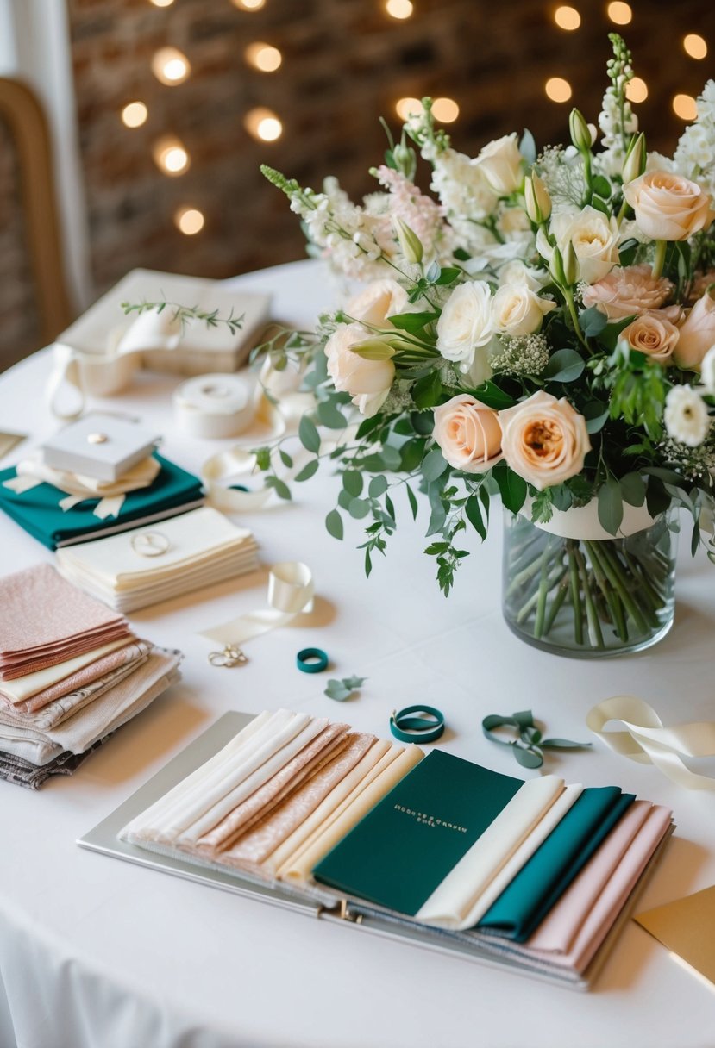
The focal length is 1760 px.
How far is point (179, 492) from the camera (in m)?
1.726
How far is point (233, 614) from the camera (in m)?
1.597
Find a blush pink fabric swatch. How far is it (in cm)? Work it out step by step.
Pixel: (599, 888)
Opposite edges: (551, 962), (658, 805)
Size in pixels = sqrt((658 - 551)^2 + (962 - 805)^2) = 190 px
Physical size ≈ 13.5 cm
Distance from the camera = focal length * physical size / size in pixels = 1760 * 13.5 / 190 = 125.1 cm
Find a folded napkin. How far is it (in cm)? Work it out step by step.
Pixel: (165, 570)
Opposite edges: (66, 577), (254, 543)
Size in pixels = sqrt((254 - 66)^2 + (577 - 543)^2) = 191 px
Physical size ≈ 17.8 cm
Distance from the camera = focal length * physical size / size in pixels = 1760 * 17.8 / 191 = 164.0 cm
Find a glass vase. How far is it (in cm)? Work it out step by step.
Pixel: (588, 583)
Opposite edges: (504, 583), (674, 585)
Size in pixels = sqrt((674 - 504)^2 + (585 - 583)^2) = 170 px
Physical size ≈ 14.5 cm
Distance from the camera = focal length * physical size / size in pixels = 1760 * 14.5 / 170 = 150.1 cm
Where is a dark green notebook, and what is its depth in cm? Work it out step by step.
Pixel: (417, 833)
Opposite edges: (340, 889), (497, 772)
Size in pixels = sqrt((497 - 340)^2 + (889 - 772)^2) = 196 px
Physical size ≈ 14.4 cm
Distance from the camera = focal length * physical size / size in pixels = 1760 * 14.4 / 196 = 129.3 cm
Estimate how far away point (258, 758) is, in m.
1.350
